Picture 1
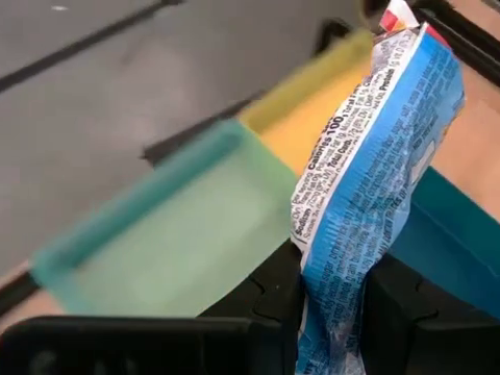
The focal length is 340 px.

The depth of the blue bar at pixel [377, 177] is 8.2cm.
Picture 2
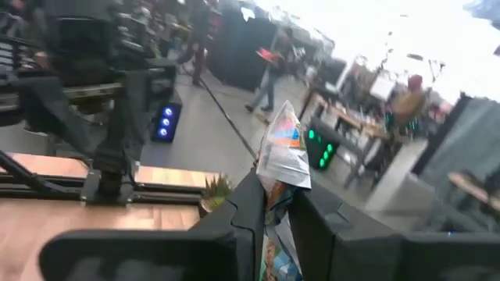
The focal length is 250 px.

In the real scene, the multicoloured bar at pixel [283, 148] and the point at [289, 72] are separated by 493.7cm, point to point.
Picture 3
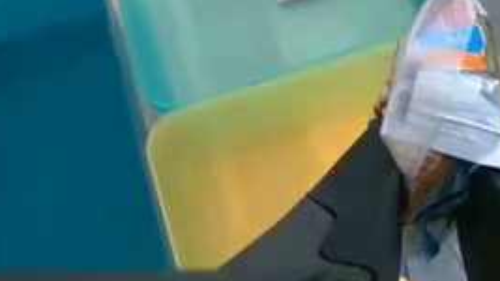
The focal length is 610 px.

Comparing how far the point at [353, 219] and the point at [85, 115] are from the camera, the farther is the point at [85, 115].
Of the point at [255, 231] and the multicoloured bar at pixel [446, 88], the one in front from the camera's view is the multicoloured bar at pixel [446, 88].
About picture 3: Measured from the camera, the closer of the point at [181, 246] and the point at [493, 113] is the point at [493, 113].
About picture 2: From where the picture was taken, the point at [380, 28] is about 391.6cm away.
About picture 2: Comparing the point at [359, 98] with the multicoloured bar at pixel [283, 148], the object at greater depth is the point at [359, 98].
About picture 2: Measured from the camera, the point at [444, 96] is 350.7cm away.
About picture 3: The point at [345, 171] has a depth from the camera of 8.6cm.
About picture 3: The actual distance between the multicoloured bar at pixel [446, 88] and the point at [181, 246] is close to 23.3cm.
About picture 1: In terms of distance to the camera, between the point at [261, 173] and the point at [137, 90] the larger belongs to the point at [137, 90].
